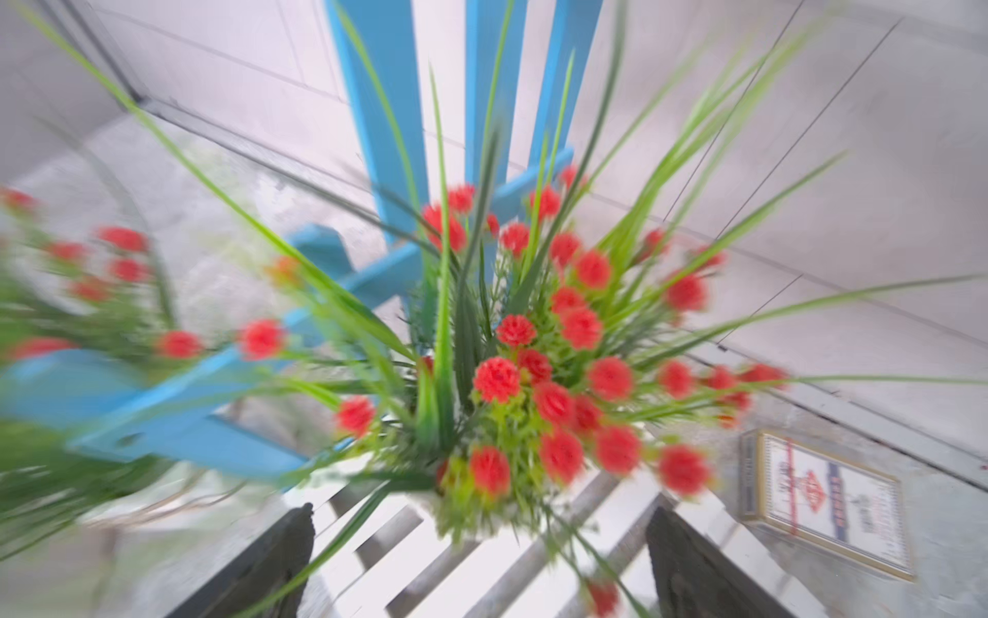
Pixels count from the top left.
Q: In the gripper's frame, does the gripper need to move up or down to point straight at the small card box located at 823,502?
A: down
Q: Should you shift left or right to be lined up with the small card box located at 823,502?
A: right
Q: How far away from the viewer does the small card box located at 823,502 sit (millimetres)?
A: 221
